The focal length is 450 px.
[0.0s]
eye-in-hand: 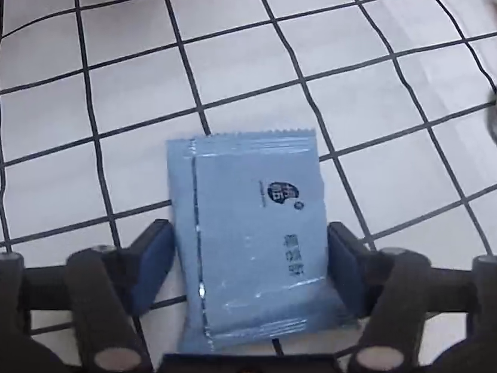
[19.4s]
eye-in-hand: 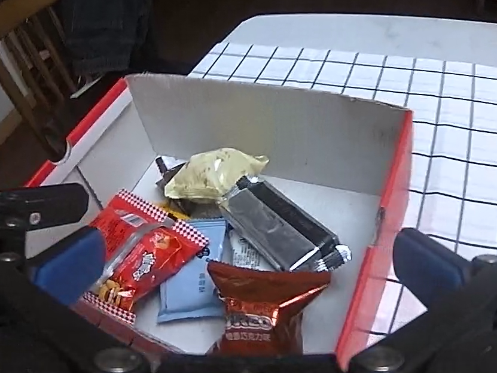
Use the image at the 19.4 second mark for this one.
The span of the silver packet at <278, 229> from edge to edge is 0.047 meters.
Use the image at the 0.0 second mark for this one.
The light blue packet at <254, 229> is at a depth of 0.140 meters.
